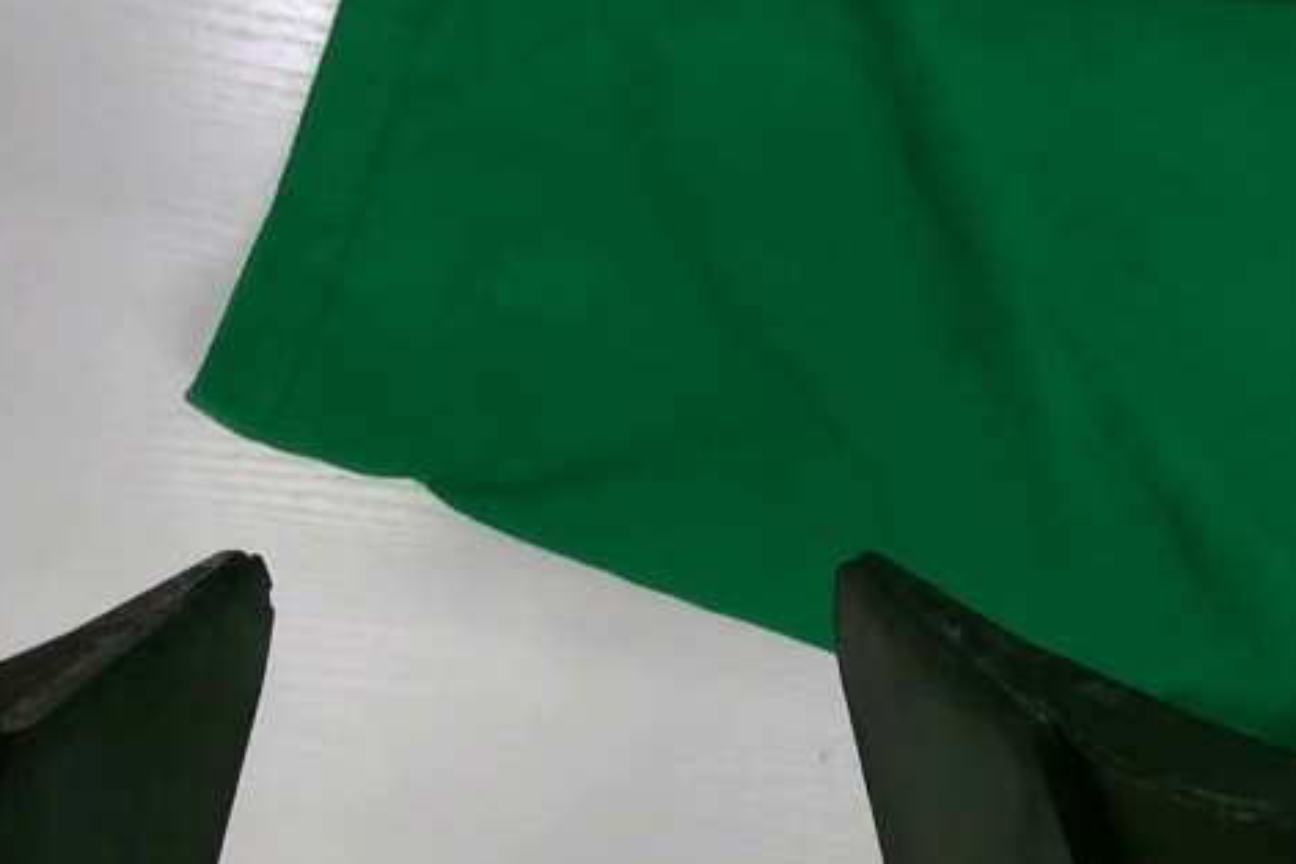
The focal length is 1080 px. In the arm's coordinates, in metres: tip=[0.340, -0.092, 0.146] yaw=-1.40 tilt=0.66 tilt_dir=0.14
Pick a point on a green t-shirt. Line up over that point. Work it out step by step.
Green t-shirt: at (936, 174)
Spot straight below the gripper: (562, 403)
Gap right in the image ≈ 0.090 m
Gap up in the image ≈ 0.055 m
Image right, in the arm's axes = (cos(yaw), sin(yaw)) = (cos(-1.40), sin(-1.40)) = (0.170, -0.985)
Image up, in the arm's axes = (-sin(yaw), cos(yaw)) = (0.985, 0.170)
Move = gap right · image right + gap up · image up = 0.090 · (0.170, -0.985) + 0.055 · (0.985, 0.170) = (0.069, -0.079) m
Goal = tip + move = (0.340, -0.092) + (0.069, -0.079) = (0.409, -0.171) m
Length of the move = √(0.069² + (-0.079)²) = 0.105 m
Lined up already (within 0.02 m)? 0.105 ≥ 0.02, so no
